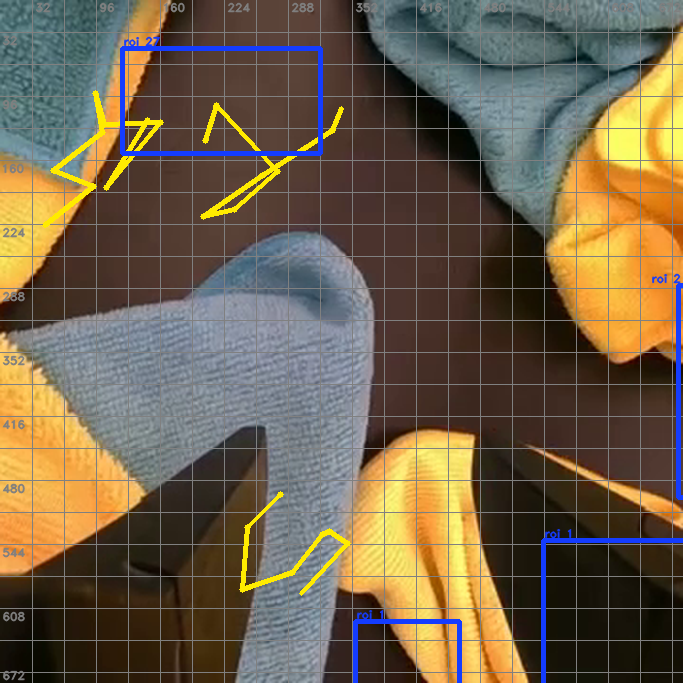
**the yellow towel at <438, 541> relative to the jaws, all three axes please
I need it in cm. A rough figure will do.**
Right: 3 cm, down: 7 cm, forward: 6 cm.

